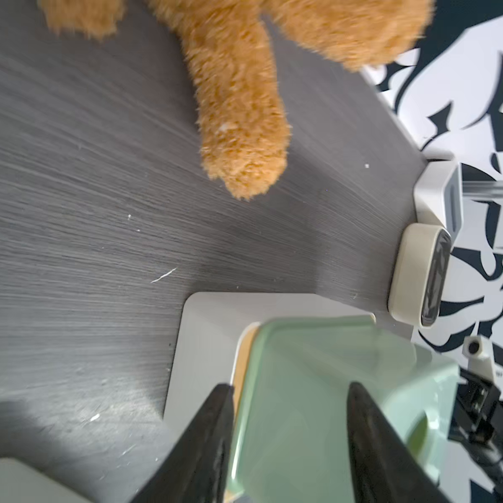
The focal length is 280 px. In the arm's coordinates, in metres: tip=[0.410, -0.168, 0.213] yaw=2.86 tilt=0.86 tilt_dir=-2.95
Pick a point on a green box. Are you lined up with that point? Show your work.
Green box: at (304, 392)
Where the gripper would land if lowered straight down: (115, 290)
Offset right in the image: about 0.064 m
Offset up in the image: about -0.047 m
Image right, in the arm's axes = (cos(yaw), sin(yaw)) = (cos(2.86), sin(2.86)) = (-0.961, 0.278)
Image up, in the arm's axes = (-sin(yaw), cos(yaw)) = (-0.278, -0.961)
Move = offset right * image right + offset up * image up = 0.064 * (-0.961, 0.278) + (-0.047) * (-0.278, -0.961) = (-0.048, 0.063) m
Target = tip + move = (0.410, -0.168) + (-0.048, 0.063) = (0.362, -0.105) m
Distance to move = sqrt((-0.048)^2 + 0.063^2) = 0.079 m
Lined up (within 0.02 m)? 0.079 >= 0.02, so no
